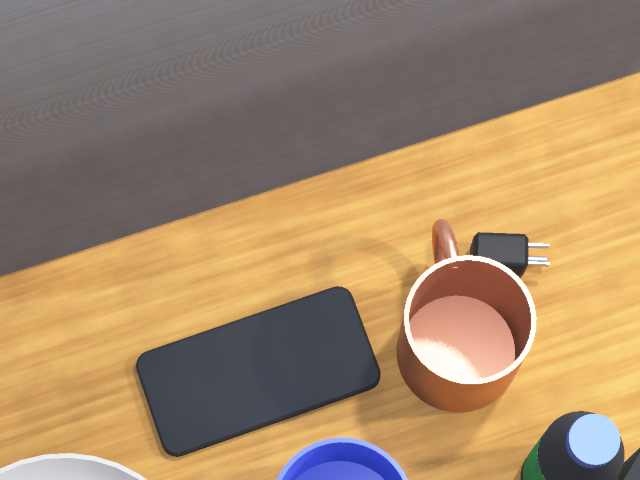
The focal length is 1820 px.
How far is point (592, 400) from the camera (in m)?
1.222
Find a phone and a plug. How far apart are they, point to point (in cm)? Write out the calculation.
Phone: at (257, 371), depth ~ 121.6 cm
Plug: at (508, 250), depth ~ 121.4 cm
Offset in the image plane ~ 18.6 cm
Depth offset = 121.6 - 121.4 = 0.2 cm
Straight-line distance = sqrt(offset in the image plane**2 + depth offset**2) = sqrt(18.6**2 + 0.2**2) = 18.6 cm
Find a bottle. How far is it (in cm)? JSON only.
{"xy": [576, 450], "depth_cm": 105.8}
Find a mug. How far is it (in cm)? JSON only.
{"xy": [463, 328], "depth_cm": 123.0}
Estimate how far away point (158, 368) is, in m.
1.216
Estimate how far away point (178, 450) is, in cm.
120.1
